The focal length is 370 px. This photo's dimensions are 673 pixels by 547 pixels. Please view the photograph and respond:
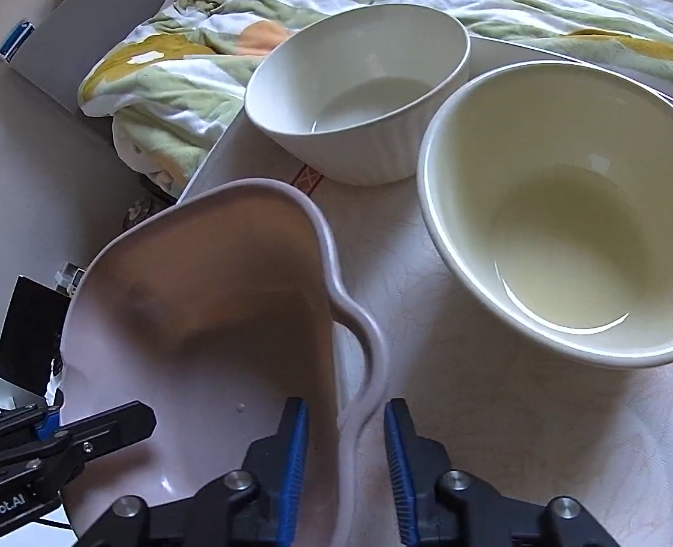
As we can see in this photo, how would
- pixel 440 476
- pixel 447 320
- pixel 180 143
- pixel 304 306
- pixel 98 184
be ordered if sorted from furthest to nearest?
1. pixel 98 184
2. pixel 180 143
3. pixel 304 306
4. pixel 447 320
5. pixel 440 476

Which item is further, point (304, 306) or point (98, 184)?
point (98, 184)

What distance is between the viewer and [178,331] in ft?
0.59

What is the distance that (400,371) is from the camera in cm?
13.1

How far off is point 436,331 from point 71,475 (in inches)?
6.34

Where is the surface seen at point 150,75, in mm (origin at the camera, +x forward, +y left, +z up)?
(481, 295, 327)

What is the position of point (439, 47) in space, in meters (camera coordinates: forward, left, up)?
(0.153, -0.049, 0.113)

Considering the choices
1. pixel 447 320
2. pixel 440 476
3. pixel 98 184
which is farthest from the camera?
pixel 98 184

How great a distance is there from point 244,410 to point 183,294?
0.212ft

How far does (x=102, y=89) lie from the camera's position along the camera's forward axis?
0.51 metres

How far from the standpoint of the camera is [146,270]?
16.2cm

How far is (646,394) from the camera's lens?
9.1 cm

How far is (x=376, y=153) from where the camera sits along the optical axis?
14.7 cm

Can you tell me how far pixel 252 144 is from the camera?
0.649 feet

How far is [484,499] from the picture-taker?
63mm

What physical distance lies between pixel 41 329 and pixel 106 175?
482mm

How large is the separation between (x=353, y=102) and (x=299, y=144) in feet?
0.22

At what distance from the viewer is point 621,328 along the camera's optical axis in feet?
0.33

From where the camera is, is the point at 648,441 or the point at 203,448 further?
the point at 203,448

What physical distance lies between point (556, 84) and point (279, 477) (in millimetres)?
151

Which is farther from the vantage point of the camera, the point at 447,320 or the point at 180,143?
the point at 180,143

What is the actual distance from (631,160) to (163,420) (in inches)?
9.29

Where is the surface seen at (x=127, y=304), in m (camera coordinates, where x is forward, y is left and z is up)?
(0.169, 0.108, -0.013)
